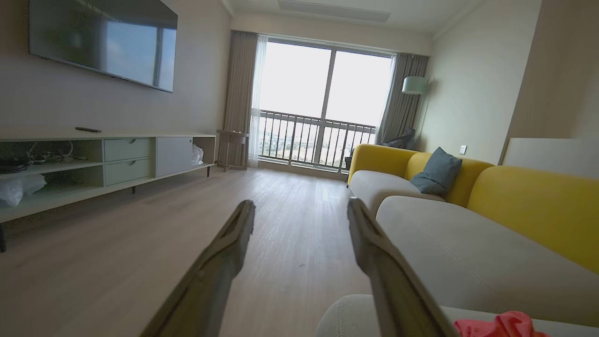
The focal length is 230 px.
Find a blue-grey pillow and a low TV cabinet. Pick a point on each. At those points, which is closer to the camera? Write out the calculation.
Blue-grey pillow: at (437, 175), depth ≈ 171.8 cm
Low TV cabinet: at (108, 158), depth ≈ 136.6 cm
Depths: 136.6 < 171.8
Answer: low TV cabinet
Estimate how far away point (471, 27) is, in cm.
242.8
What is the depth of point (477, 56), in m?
2.265
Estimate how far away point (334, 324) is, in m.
0.448
